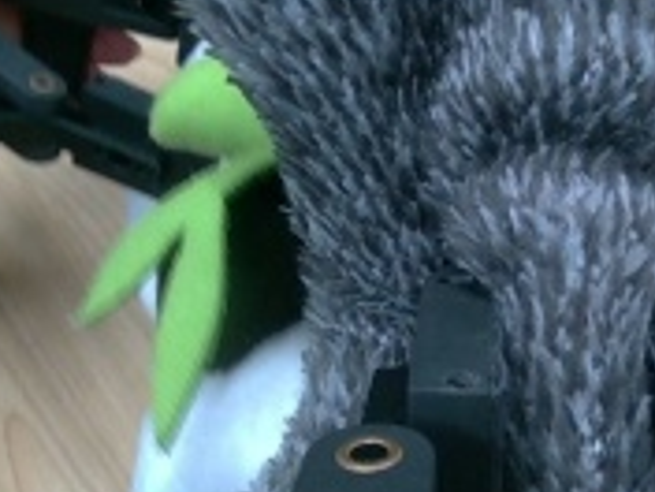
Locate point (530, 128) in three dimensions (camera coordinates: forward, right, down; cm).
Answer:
(8.7, 2.2, -1.3)

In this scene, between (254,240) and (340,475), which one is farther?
(254,240)

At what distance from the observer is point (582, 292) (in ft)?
0.263

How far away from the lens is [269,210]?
0.453ft

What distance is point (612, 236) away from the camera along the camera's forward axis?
0.270 feet

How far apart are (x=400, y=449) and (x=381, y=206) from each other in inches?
1.35

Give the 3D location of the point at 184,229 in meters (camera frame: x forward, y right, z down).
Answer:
(0.138, -0.022, -0.003)

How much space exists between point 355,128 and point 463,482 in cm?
4.2

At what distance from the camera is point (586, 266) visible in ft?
0.266

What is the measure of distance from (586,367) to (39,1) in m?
0.211

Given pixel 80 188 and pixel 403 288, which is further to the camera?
pixel 80 188

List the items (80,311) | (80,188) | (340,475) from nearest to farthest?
1. (340,475)
2. (80,311)
3. (80,188)

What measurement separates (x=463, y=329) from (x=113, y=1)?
0.194m

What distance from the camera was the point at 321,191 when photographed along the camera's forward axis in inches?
3.86

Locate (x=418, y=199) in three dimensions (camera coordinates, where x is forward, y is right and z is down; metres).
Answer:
(0.095, 0.011, -0.005)

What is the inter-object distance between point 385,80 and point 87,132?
0.121 meters

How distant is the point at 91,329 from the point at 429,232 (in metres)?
0.218

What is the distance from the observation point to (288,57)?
9.4 cm

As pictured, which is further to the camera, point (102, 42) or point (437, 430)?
point (102, 42)

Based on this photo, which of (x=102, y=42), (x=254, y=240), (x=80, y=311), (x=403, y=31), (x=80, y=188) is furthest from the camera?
(x=80, y=188)

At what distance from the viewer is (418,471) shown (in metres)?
0.067

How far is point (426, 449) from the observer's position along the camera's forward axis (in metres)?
0.070

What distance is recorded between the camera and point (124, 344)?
0.282 metres
